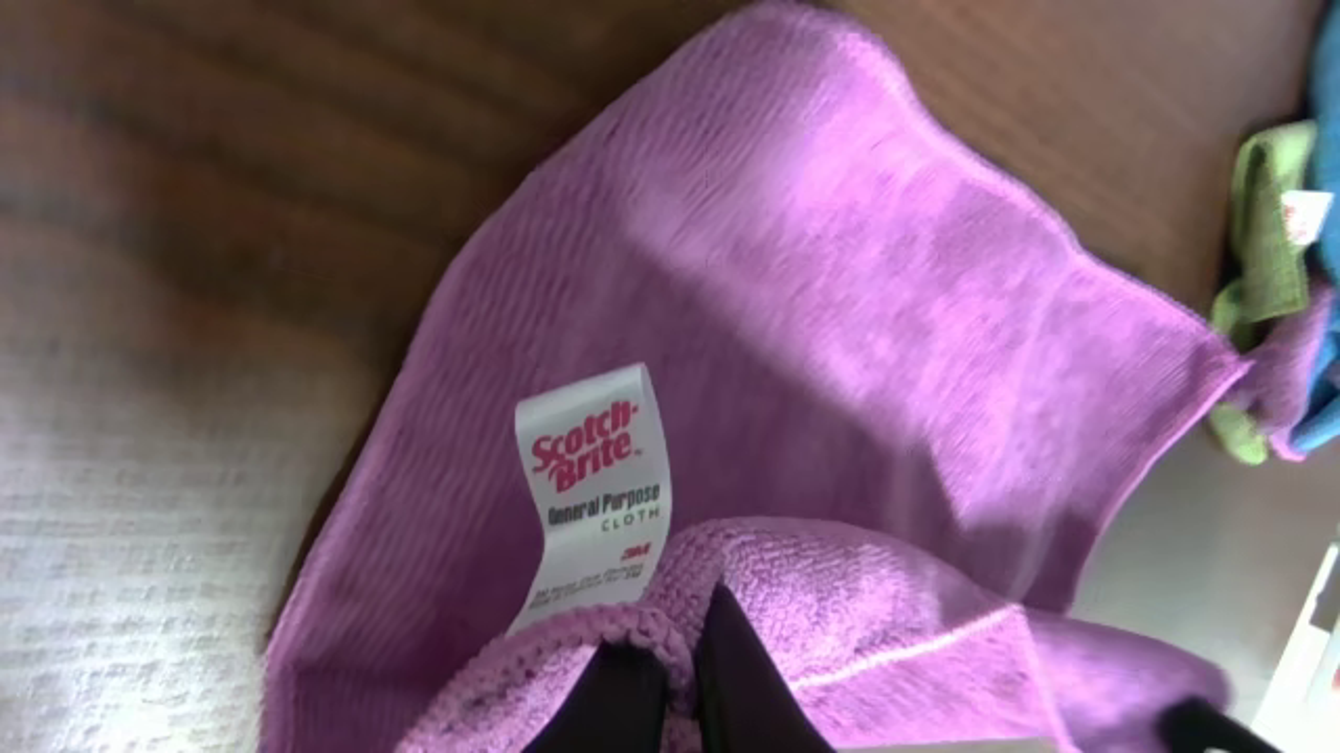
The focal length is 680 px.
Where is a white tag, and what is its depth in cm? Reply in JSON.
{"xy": [1305, 201], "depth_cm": 29.0}
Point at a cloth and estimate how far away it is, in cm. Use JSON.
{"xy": [932, 385], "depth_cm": 20.0}
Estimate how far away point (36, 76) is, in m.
0.082
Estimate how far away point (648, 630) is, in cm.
7.6
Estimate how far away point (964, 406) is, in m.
0.212
